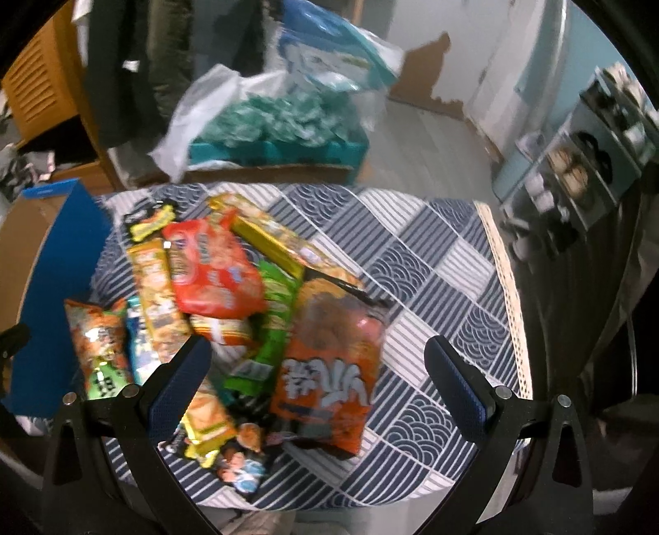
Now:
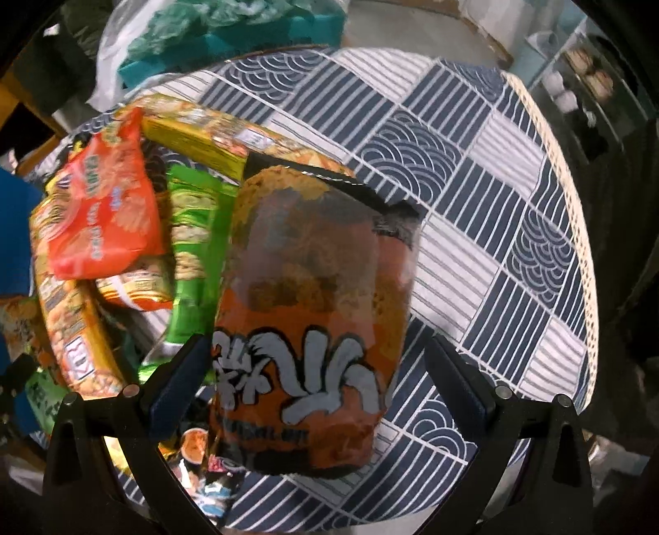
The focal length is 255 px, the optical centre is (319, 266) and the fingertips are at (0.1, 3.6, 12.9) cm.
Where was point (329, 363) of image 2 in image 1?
[344, 375]
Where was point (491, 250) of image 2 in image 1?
[442, 333]
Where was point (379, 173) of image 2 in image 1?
[377, 283]
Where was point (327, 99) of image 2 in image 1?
[352, 229]
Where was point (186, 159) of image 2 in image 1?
[256, 251]
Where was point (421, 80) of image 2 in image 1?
[413, 218]
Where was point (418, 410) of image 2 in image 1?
[390, 425]
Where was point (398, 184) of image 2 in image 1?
[387, 291]
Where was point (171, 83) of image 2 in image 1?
[247, 187]
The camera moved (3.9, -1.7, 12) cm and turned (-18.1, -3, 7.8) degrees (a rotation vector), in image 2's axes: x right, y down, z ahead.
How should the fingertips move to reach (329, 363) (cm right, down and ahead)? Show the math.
In image 1: (344, 375)
Lens distortion: too large to triangulate
Estimated depth ≈ 9.1 cm
Right of the camera ≈ 0.4 cm
Down from the camera ≈ 3.6 cm
From the fingertips = (right, down, depth) - fingertips = (0.4, 3.6, 9.1) - (0.1, 3.6, 12.9) = (0.3, 0.0, -3.8) cm
Between the fingers? maybe
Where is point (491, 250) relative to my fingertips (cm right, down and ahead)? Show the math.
In image 1: (442, 333)
Lens distortion: too large to triangulate
Estimated depth ≈ 16.7 cm
Right of the camera ≈ 13.5 cm
Down from the camera ≈ -1.2 cm
From the fingertips = (right, down, depth) - fingertips = (13.5, -1.2, 16.7) - (0.1, 3.6, 12.9) = (13.4, -4.8, 3.8) cm
Between the fingers? no
